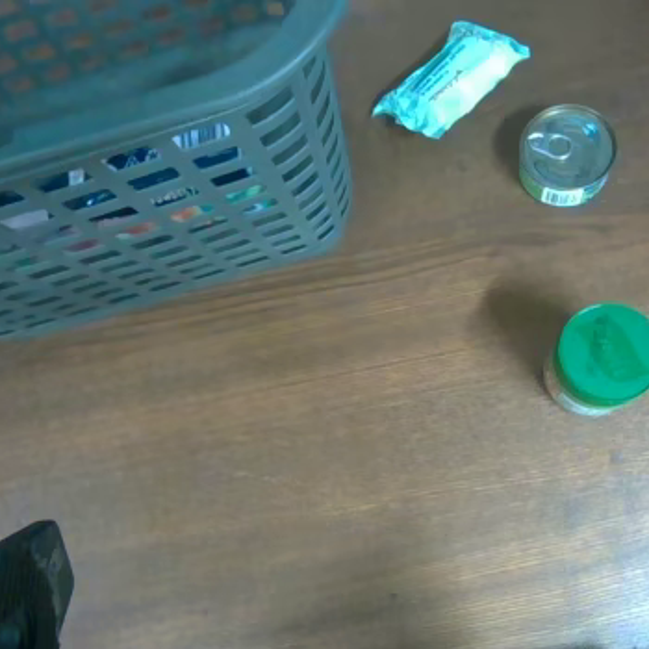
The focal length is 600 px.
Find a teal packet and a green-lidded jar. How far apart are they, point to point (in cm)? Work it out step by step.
Teal packet: at (449, 84), depth ≈ 50.1 cm
Green-lidded jar: at (605, 360), depth ≈ 38.5 cm
Offset in the image plane ≈ 24.1 cm
Depth offset = 50.1 - 38.5 = 11.6 cm
Distance = sqrt(offset in the image plane^2 + depth offset^2) = sqrt(24.1^2 + 11.6^2) = 26.7 cm
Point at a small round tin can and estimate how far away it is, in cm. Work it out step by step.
Position in the image: (568, 139)
Edge pixels: (567, 104), (567, 206)
Apparent size = 206 - 104 = 102 px
True size ≈ 8.2 cm
Distance = focal length * true size / apparent size = 600 * 8.2 / 102 = 48.2 cm
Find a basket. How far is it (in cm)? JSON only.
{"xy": [71, 158], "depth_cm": 24.7}
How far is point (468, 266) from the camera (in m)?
0.499
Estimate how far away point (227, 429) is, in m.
0.494
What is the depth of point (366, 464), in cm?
47.2
